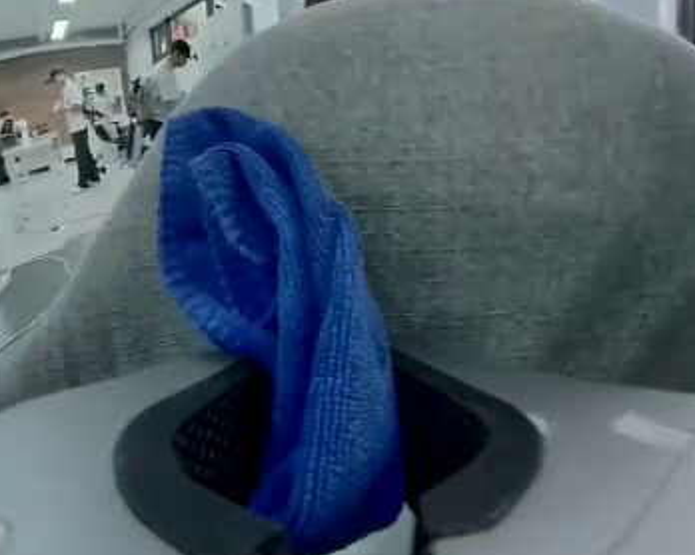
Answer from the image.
estimated 3D distance, the point at (358,36) to the point at (568,98) = 0.086 meters
3D dist the point at (338,80) to the point at (248,22) = 2.948 meters
lens-to-point at (340,138) distance = 0.101 meters
depth of the point at (512,48) = 0.086 meters
the point at (568,98) distance from viewpoint = 0.088 meters
the point at (248,22) or the point at (290,166) farther away = the point at (248,22)
the point at (338,80) depth = 0.095 meters
distance camera to the point at (358,36) = 0.090 meters
